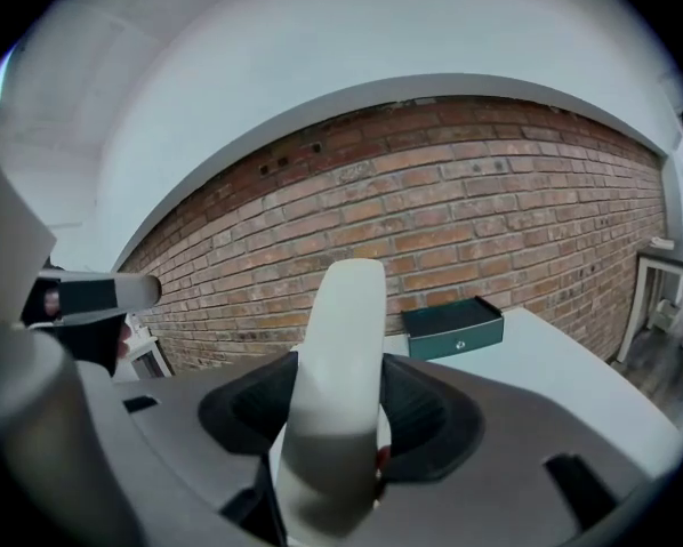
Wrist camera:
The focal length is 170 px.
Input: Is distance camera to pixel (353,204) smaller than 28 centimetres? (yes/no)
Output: No.
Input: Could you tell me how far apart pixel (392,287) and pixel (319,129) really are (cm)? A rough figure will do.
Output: 55 centimetres.
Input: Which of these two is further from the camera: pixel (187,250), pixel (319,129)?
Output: Pixel (187,250).
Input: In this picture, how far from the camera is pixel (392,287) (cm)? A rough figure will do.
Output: 50 centimetres.
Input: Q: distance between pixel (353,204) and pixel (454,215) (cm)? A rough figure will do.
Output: 29 centimetres.
